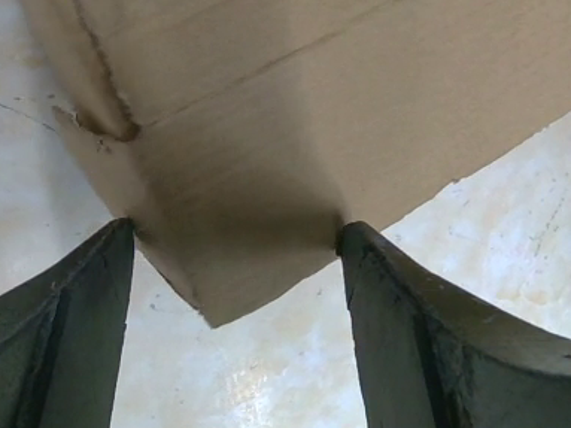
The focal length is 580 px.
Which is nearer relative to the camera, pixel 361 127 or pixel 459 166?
pixel 361 127

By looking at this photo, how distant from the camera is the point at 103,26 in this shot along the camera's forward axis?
108mm

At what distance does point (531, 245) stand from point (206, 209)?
0.215m

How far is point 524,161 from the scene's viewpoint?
27.6cm

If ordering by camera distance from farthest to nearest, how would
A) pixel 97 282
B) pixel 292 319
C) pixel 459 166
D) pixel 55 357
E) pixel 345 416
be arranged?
pixel 345 416
pixel 292 319
pixel 459 166
pixel 97 282
pixel 55 357

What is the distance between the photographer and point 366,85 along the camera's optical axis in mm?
143

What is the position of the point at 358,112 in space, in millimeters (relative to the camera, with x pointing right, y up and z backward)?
(18, 25, -145)

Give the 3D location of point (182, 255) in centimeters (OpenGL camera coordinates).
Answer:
(-2.4, -1.0, -13.6)

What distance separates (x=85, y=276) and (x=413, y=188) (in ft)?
0.313

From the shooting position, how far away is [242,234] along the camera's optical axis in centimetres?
14.2

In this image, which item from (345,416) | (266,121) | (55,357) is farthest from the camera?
(345,416)

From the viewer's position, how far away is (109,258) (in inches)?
4.83

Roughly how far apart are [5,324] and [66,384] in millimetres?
17

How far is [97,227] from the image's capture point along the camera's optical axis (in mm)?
182

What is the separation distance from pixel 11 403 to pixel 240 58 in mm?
82

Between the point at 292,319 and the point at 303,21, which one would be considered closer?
the point at 303,21

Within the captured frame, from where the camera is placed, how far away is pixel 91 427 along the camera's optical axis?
110 mm

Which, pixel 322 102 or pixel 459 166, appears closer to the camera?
pixel 322 102

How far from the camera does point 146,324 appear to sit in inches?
7.94

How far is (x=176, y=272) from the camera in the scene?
0.142 m

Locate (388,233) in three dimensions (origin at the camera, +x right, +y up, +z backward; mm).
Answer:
(42, -8, -246)

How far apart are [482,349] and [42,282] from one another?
0.072m

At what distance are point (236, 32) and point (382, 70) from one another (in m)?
0.041
